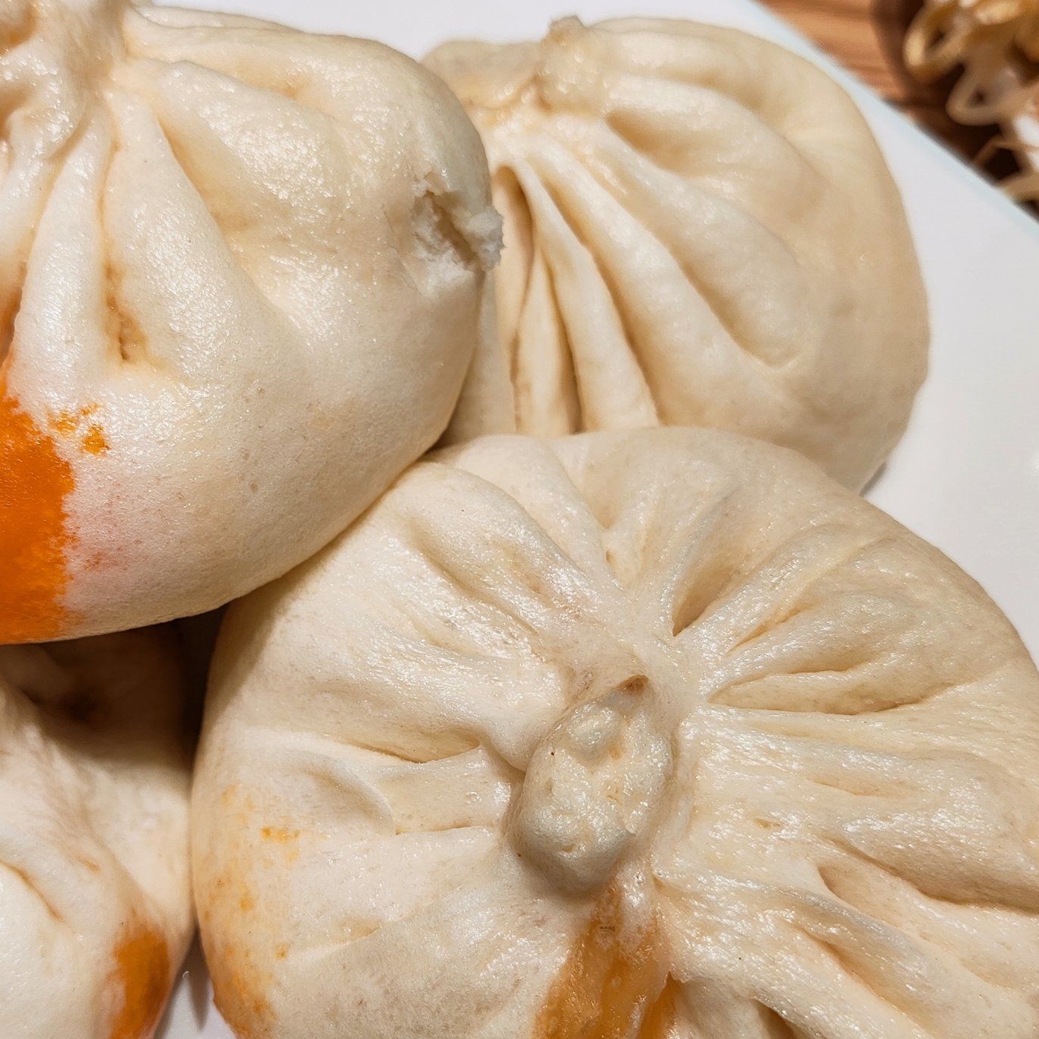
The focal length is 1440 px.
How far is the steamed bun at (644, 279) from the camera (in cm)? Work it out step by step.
Endpoints: (486, 289), (925, 292)
Real size ~ 5.6 cm
Size in the image = sqrt((925 - 486)**2 + (292 - 289)**2) = 439 px
Distance from the camera = focal length * real size / size in the image = 1440 * 5.6 / 439 = 18.4 cm
